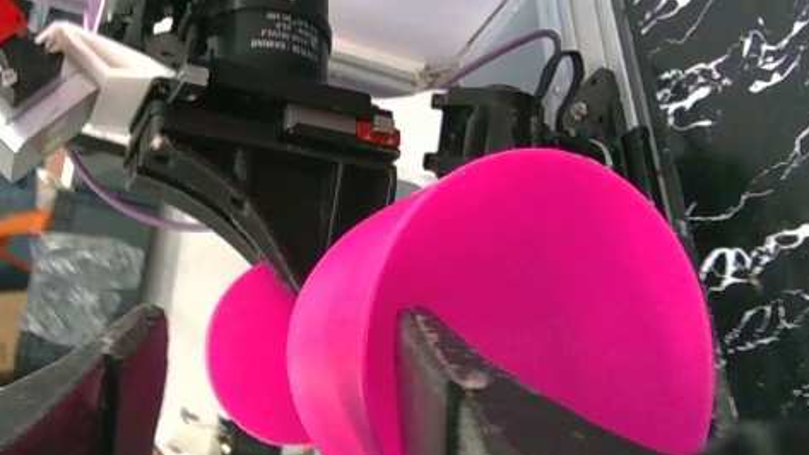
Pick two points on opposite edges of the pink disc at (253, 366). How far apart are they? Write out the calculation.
Actual span ≈ 6.4 cm
Opposite edges: (244, 274), (261, 439)
Span in the image = sqrt((261 - 244)^2 + (439 - 274)^2) = 166 px
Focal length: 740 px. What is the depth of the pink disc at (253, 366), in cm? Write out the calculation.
Distance from the camera = focal length * actual span / span in the image = 740 * 6.4 / 166 = 28.5 cm
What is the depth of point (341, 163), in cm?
29.7
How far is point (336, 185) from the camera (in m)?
0.296
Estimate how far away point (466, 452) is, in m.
0.072
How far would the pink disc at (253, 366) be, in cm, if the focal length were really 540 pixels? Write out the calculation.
Distance from the camera = focal length * actual span / span in the image = 540 * 6.4 / 166 = 20.8 cm
